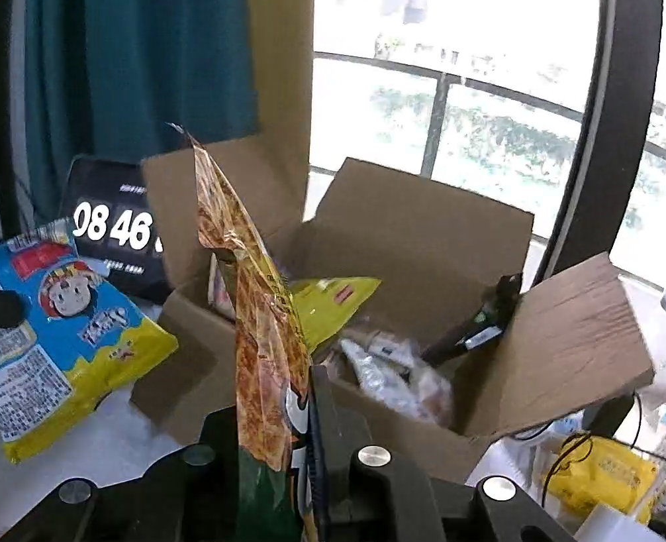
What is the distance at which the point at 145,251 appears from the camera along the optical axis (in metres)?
0.484

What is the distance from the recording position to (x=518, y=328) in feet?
1.153

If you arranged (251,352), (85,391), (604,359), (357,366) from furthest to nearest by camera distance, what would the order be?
(357,366) > (604,359) > (85,391) > (251,352)

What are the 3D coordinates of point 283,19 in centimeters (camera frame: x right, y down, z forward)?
(-4.4, -26.1, 36.4)

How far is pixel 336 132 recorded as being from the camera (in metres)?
2.022

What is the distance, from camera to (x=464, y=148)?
1787 mm

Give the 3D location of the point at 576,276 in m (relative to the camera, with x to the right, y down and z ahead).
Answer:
(0.240, 0.006, 0.349)

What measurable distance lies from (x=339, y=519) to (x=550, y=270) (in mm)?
478

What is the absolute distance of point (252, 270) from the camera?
95 millimetres

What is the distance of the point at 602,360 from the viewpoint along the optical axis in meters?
0.227

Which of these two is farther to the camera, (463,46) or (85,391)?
(463,46)

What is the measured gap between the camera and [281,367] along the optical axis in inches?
3.43

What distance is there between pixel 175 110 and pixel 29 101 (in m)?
0.278

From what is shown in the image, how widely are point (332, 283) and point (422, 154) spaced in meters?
1.669

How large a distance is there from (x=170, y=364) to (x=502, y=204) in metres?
0.409

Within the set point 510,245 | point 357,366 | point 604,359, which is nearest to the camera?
point 604,359

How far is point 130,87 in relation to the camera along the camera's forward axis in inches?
17.97

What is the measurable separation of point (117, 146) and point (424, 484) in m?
0.606

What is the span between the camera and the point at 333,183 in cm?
52.3

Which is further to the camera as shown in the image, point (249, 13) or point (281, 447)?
point (249, 13)

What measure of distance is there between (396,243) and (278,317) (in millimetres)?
395

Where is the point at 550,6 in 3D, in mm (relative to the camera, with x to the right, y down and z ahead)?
(1012, -1152, 1347)

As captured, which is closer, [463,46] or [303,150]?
[303,150]
